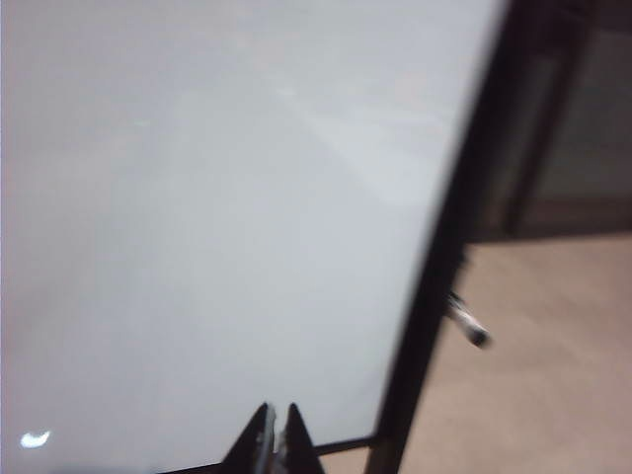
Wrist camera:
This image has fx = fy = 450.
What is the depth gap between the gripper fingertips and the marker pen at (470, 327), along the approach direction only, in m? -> The gripper's remaining advance to be level with the marker pen at (470, 327) is 0.240 meters.
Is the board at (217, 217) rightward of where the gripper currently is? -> No
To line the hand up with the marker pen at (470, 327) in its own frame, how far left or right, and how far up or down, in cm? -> To line the gripper up with the marker pen at (470, 327) in its own frame, it should move 13.6 centimeters right and 19.7 centimeters down.
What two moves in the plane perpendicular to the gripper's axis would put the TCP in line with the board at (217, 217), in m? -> In the tool frame, pointing the fingers straight at the board at (217, 217) calls for a shift of 0.071 meters left and 0.077 meters down.
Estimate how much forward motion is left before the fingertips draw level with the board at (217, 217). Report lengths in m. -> The along-axis distance from the fingertips to the board at (217, 217) works out to 0.220 meters.
